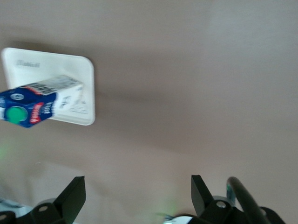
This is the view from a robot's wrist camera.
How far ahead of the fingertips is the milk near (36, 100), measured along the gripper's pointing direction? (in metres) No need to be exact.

0.24 metres

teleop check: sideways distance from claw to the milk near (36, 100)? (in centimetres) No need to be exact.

24 centimetres to the left

